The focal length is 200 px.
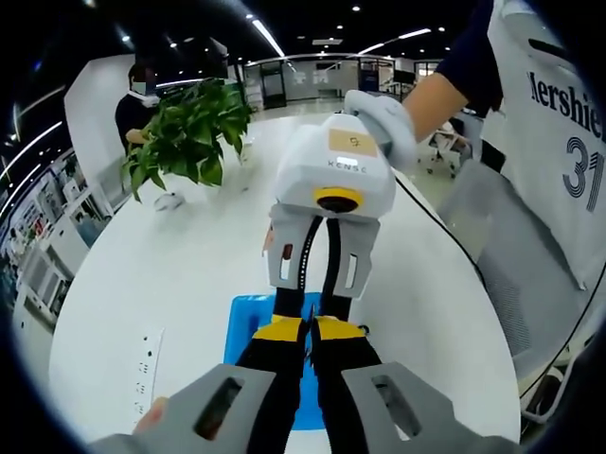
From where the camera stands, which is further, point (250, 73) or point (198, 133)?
point (250, 73)

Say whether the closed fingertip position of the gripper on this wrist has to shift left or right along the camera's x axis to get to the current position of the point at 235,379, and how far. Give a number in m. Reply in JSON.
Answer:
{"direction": "left", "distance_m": 0.027}

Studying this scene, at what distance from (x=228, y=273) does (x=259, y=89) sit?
21.878 ft

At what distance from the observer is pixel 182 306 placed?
11.09 inches

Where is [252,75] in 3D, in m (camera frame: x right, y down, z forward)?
(-1.696, -4.810, 4.766)

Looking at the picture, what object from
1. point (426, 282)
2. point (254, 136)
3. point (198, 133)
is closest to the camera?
point (426, 282)

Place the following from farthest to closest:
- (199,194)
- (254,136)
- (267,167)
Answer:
1. (254,136)
2. (267,167)
3. (199,194)

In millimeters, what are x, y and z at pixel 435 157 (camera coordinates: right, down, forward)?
(1902, -1032, 2361)

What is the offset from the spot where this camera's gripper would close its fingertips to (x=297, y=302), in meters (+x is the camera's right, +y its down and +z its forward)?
(-0.010, -0.002, 0.028)

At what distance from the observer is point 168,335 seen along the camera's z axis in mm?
237

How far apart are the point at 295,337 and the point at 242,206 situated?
17.67 inches

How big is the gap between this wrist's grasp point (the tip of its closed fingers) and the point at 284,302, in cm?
3.4

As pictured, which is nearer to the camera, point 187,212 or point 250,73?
point 187,212

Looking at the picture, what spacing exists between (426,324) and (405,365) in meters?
0.070

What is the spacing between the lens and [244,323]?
0.245 metres

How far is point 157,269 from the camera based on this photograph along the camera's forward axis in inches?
13.78

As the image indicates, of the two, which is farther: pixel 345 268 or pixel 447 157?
pixel 447 157

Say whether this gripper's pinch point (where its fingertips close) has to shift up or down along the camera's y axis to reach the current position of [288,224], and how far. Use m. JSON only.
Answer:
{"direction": "up", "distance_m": 0.061}

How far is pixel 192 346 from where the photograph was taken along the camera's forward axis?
0.227 metres

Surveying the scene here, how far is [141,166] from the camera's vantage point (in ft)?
1.078

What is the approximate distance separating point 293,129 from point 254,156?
432 mm

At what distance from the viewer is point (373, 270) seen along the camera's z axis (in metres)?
0.313

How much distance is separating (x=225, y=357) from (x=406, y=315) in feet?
0.811

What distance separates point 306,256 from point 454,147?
2470mm

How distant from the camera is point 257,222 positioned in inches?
17.25

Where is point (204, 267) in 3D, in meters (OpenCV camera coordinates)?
(-0.201, 0.078, 0.350)

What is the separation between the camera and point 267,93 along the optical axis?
521.0cm
